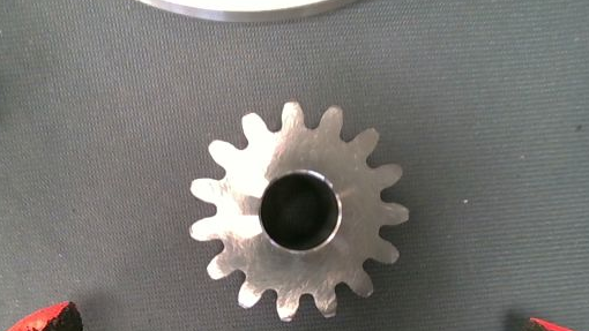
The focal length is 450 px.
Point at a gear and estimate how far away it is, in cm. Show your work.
Pixel: (297, 220)
Opposite edges: (286, 103), (307, 293)
Span in pixels = √((307 − 286)² + (293 − 103)²) = 191 px
Real span ≈ 4.5 cm
Depth = focal length × real span ÷ span in pixels = 450 × 4.5 ÷ 191 = 10.6 cm
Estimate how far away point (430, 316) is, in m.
0.12
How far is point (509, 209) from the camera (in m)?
0.11
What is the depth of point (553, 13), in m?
0.11
